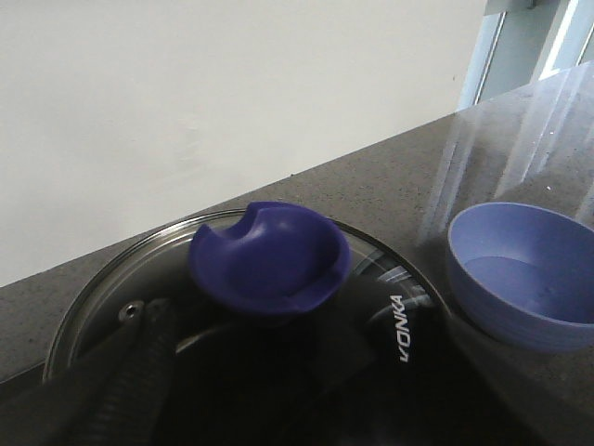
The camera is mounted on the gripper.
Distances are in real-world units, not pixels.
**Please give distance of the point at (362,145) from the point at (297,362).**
511 millimeters.

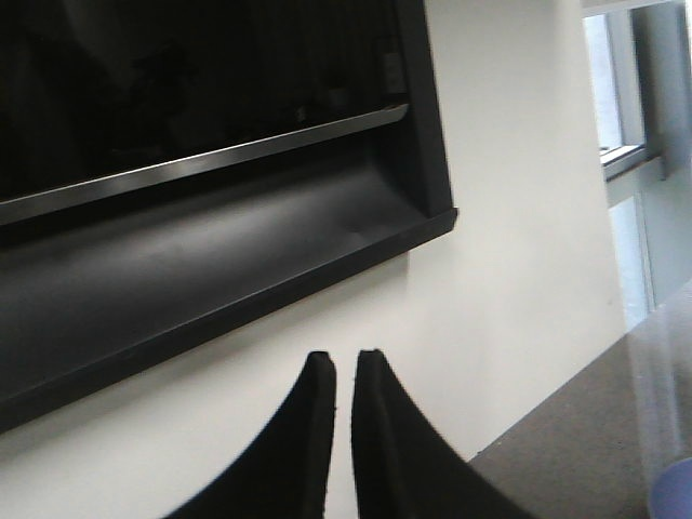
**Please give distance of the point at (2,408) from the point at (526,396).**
609 millimeters.

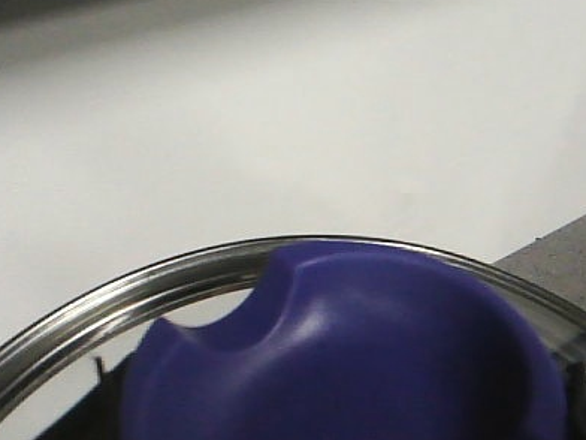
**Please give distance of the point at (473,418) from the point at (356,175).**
389 millimeters.

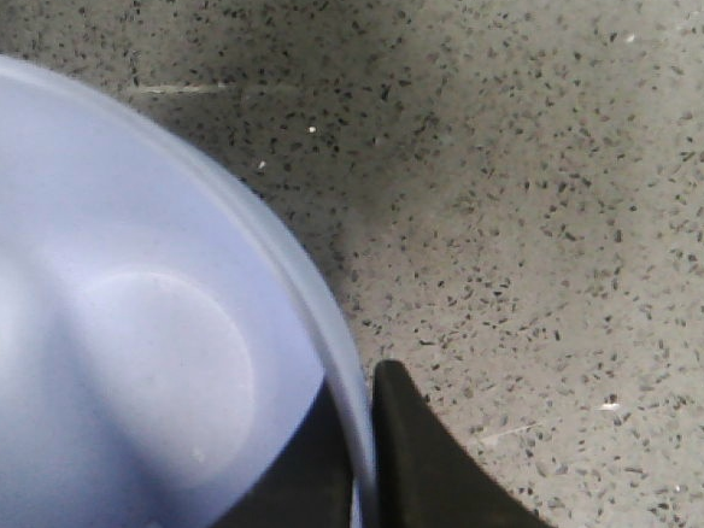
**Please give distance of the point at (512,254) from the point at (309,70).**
84 millimeters.

